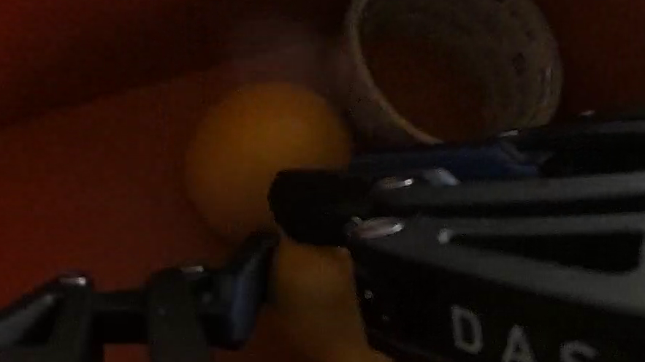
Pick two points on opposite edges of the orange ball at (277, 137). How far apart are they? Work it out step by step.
True size ≈ 5.4 cm
Endpoints: (197, 208), (322, 98)
Apparent size = √((322 - 197)² + (208 - 98)²) = 167 px
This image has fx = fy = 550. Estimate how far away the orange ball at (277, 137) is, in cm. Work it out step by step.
Depth = focal length × true size / apparent size = 550 × 5.4 / 167 = 17.8 cm
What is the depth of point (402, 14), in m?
0.230
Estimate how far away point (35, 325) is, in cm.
7.8
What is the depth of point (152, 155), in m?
0.208
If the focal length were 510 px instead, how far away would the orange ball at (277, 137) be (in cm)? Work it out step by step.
Depth = focal length × true size / apparent size = 510 × 5.4 / 167 = 16.5 cm
